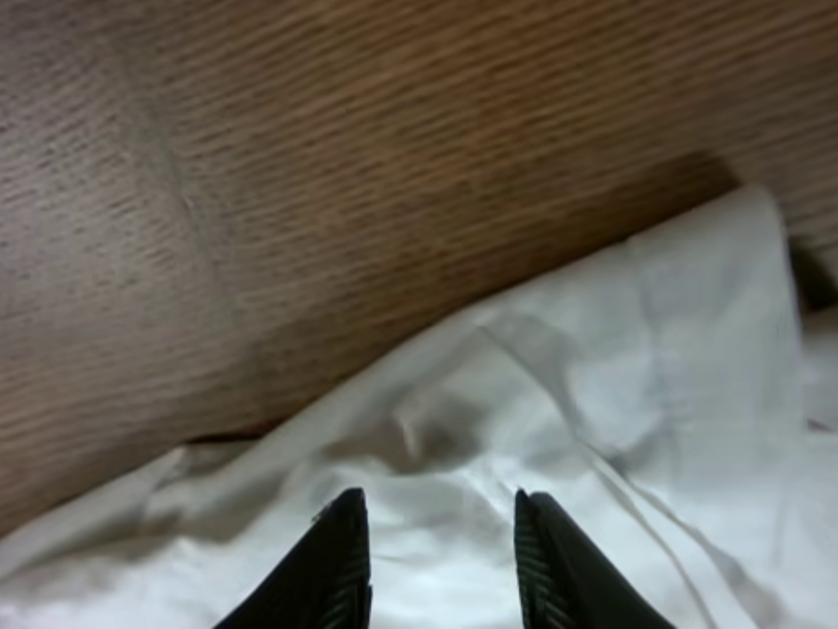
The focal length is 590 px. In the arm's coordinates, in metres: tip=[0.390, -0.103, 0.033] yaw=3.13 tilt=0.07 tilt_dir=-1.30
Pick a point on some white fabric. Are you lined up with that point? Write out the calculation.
White fabric: at (628, 388)
Spot straight below the gripper: (459, 410)
Error right in the picture ≈ 0.034 m
Error up in the picture ≈ 0.007 m
Picture right, in the arm's axes = (cos(yaw), sin(yaw)) = (cos(3.13), sin(3.13)) = (-1.000, 0.012)
Picture up, in the arm's axes = (-sin(yaw), cos(yaw)) = (-0.012, -1.000)
Move = error right × picture right + error up × picture up = 0.034 × (-1.000, 0.012) + 0.007 × (-0.012, -1.000) = (-0.034, -0.007) m
Target = tip + move = (0.390, -0.103) + (-0.034, -0.007) = (0.356, -0.110) m
Length of the move = √((-0.034)² + (-0.007)²) = 0.035 m
Lined up (within 0.02 m)? 0.035 ≥ 0.02, so no
